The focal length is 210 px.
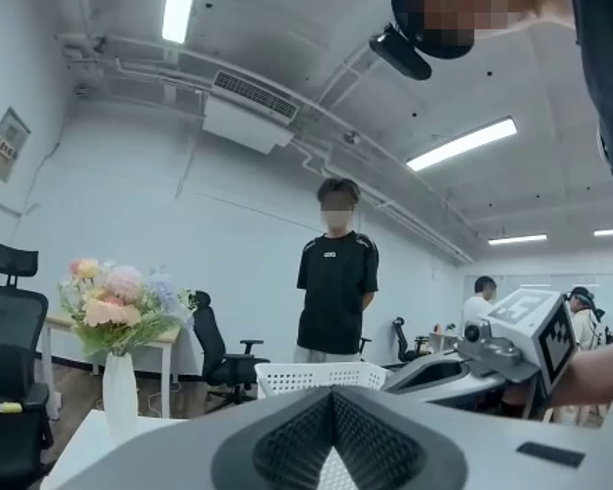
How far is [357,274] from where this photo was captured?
106.2 cm

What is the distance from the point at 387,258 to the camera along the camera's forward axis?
3.683 meters

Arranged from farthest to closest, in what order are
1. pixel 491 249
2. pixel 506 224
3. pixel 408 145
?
pixel 491 249 > pixel 506 224 > pixel 408 145

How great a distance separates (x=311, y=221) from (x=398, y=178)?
194.5cm

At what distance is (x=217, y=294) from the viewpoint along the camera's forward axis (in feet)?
7.651

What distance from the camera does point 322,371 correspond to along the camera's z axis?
1.614 ft

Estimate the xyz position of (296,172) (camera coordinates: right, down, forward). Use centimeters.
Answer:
(-15.9, -105.5, 306.4)

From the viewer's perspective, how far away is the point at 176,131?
232.8cm

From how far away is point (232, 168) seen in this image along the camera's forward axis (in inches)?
103.82

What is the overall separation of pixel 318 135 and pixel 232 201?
135.9cm

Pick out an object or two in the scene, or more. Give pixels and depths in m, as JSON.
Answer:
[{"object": "standing person", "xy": [336, 279], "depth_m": 1.083}, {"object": "basket", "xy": [318, 378], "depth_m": 0.482}]

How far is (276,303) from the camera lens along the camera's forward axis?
2.638m

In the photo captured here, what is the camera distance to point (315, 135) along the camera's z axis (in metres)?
2.582

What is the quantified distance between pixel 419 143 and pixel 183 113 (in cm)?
325.2

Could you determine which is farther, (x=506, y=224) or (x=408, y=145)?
(x=506, y=224)

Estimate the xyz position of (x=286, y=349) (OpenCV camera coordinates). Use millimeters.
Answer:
(-295, 1384, 2586)

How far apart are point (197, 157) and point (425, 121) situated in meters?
2.963

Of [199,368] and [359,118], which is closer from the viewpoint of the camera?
[199,368]
